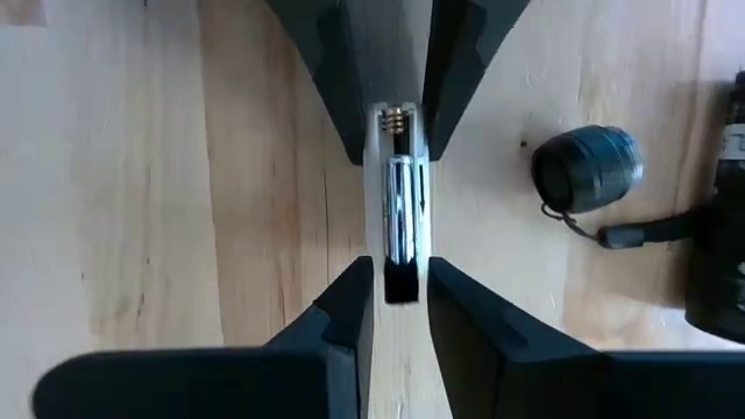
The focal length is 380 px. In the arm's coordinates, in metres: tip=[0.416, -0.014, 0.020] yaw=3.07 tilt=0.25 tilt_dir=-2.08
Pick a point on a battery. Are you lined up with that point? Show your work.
Battery: at (404, 221)
Where the gripper would land: (406, 271)
Gap right in the image: about 0.000 m
Gap up in the image: about 0.015 m
Image right, in the arm's axes = (cos(yaw), sin(yaw)) = (cos(3.07), sin(3.07)) = (-0.997, 0.072)
Image up, in the arm's axes = (-sin(yaw), cos(yaw)) = (-0.072, -0.997)
Move = gap right * image right + gap up * image up = 0.000 * (-0.997, 0.072) + 0.015 * (-0.072, -0.997) = (-0.001, -0.015) m
Target = tip + move = (0.416, -0.014) + (-0.001, -0.015) = (0.415, -0.029) m
Distance to move = sqrt((-0.001)^2 + (-0.015)^2) = 0.015 m
Lined up (within 0.02 m)? 0.015 < 0.02, so yes
